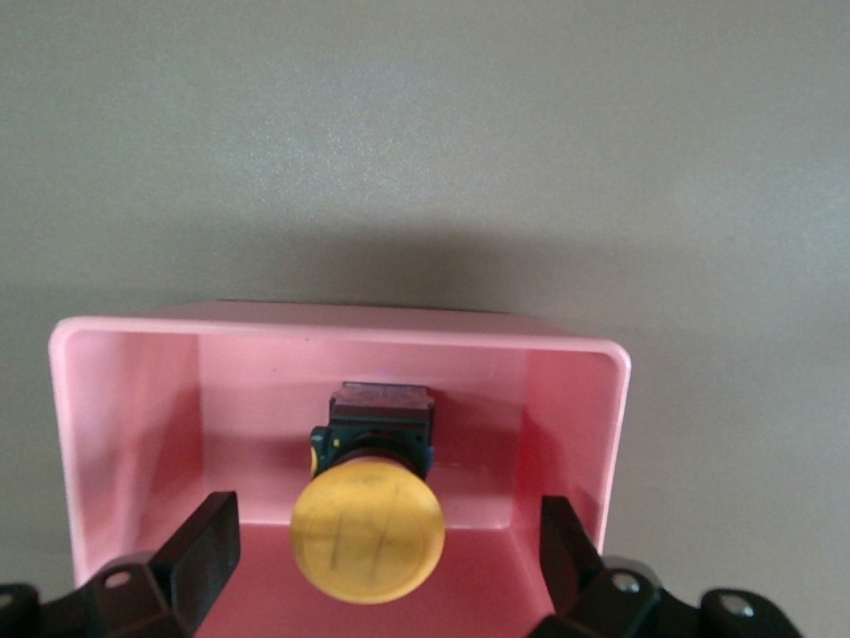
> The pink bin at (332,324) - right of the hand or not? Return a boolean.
false
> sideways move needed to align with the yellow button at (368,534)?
0.004 m to the left
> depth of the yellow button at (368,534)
roughly 0.125 m
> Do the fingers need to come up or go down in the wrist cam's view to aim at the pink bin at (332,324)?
up
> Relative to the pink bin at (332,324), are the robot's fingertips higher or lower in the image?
lower
